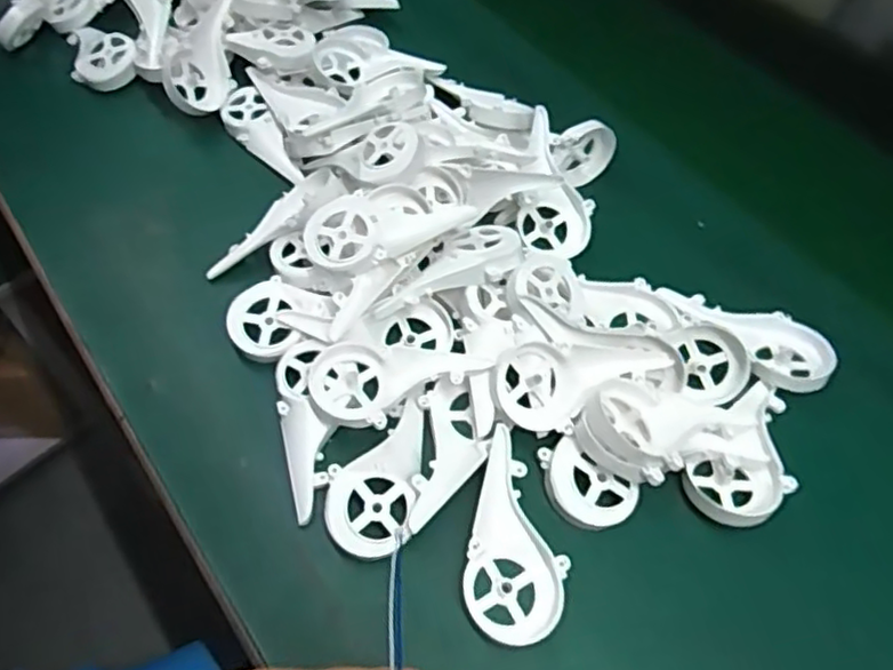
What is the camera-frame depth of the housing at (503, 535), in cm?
34.6
